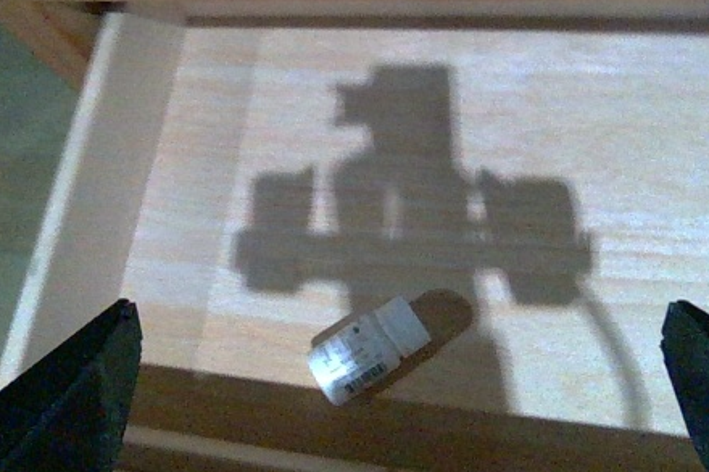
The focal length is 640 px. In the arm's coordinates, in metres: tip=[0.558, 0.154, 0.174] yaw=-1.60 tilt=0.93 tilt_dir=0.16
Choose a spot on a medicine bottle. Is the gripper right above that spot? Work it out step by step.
Medicine bottle: at (371, 348)
Where the gripper would land: (467, 402)
Offset right in the picture ≈ -0.043 m
Offset up in the picture ≈ 0.022 m
Picture right, in the arm's axes = (cos(yaw), sin(yaw)) = (cos(-1.60), sin(-1.60)) = (-0.029, -1.000)
Picture up, in the arm's axes = (-sin(yaw), cos(yaw)) = (1.000, -0.029)
Move = offset right × picture right + offset up × picture up = -0.043 × (-0.029, -1.000) + 0.022 × (1.000, -0.029) = (0.023, 0.042) m
Goal = tip + move = (0.558, 0.154) + (0.023, 0.042) = (0.581, 0.196) m
Length of the move = √(0.023² + 0.042²) = 0.048 m
Lined up (within 0.02 m)? 0.048 ≥ 0.02, so no
